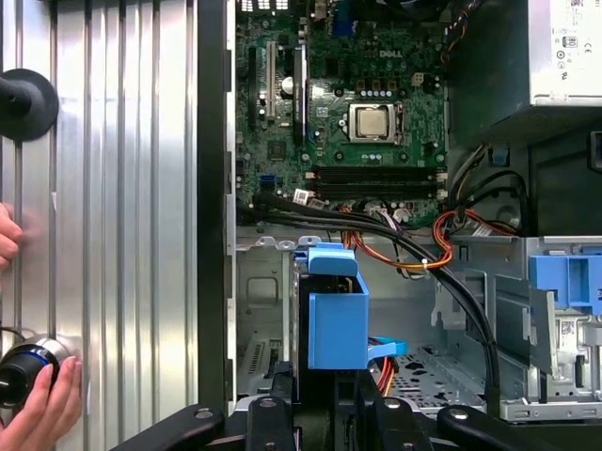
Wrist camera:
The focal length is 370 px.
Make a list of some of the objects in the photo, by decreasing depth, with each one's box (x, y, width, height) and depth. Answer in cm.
1. green motherboard: [236, 12, 210, 213], 43.0 cm
2. black cable bundle: [448, 155, 84, 82], 42.9 cm
3. black round base: [0, 69, 59, 72], 42.9 cm
4. silver CPU processor: [341, 103, 62, 42], 42.6 cm
5. black round base: [0, 340, 62, 69], 38.7 cm
6. black cable bundle: [239, 194, 261, 223], 37.0 cm

